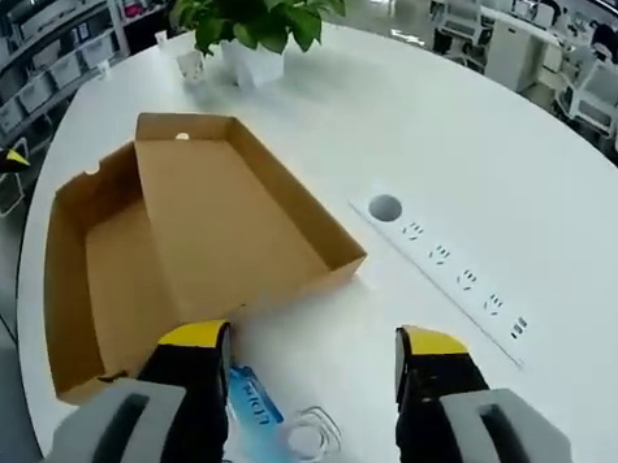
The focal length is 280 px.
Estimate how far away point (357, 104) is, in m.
0.499
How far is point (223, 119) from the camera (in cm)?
39.0
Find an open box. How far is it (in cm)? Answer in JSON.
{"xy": [112, 281], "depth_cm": 26.6}
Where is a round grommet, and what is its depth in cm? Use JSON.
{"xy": [385, 208], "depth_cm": 32.7}
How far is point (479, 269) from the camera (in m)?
0.259
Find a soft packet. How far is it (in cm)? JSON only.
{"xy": [259, 410], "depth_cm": 15.6}
